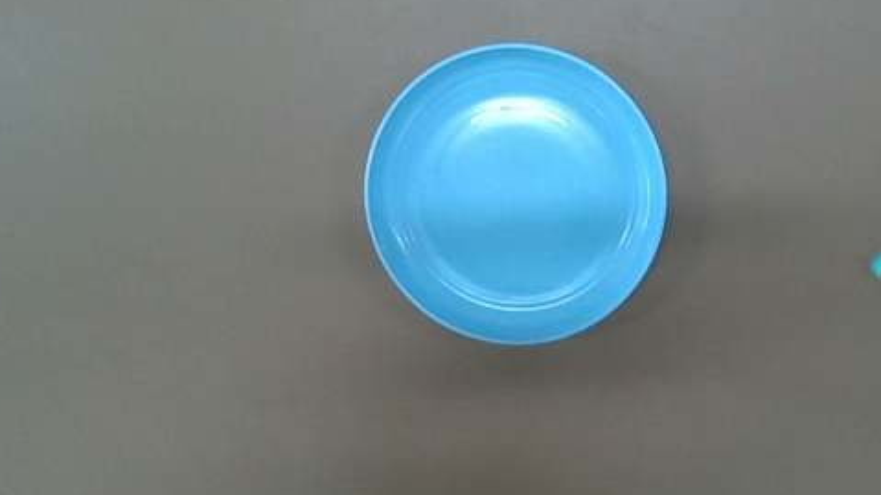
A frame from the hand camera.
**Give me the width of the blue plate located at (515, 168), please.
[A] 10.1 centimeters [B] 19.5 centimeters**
[B]

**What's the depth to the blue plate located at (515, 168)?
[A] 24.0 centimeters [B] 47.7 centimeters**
[B]

